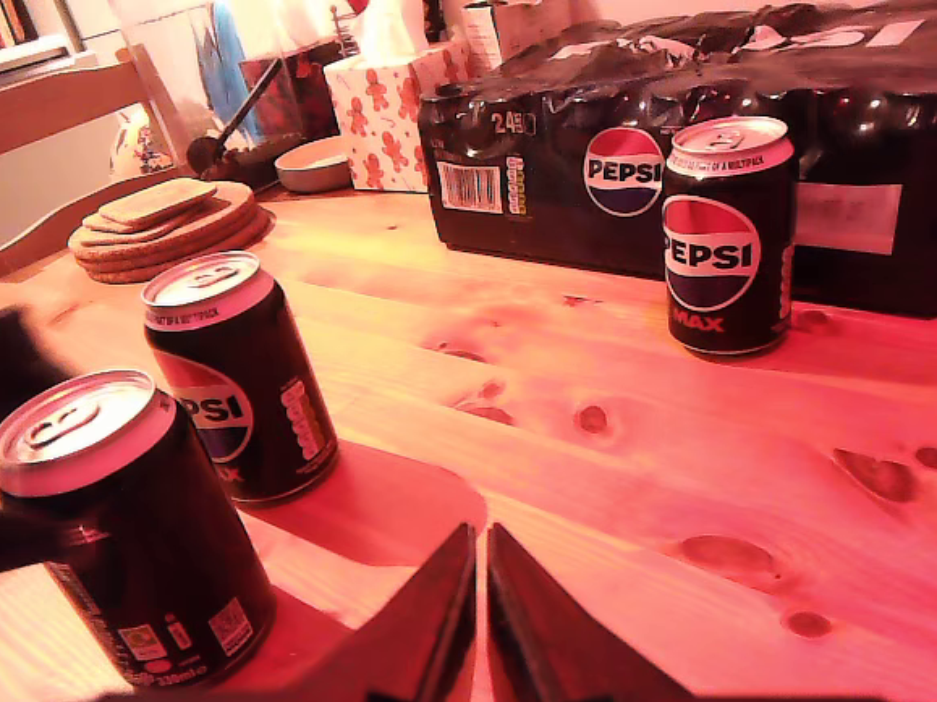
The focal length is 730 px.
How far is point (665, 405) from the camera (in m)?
0.384
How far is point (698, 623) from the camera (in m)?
0.271
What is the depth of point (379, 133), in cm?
74.0
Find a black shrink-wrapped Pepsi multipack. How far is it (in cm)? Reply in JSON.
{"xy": [546, 149], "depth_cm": 50.6}
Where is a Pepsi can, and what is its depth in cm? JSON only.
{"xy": [222, 335], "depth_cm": 31.7}
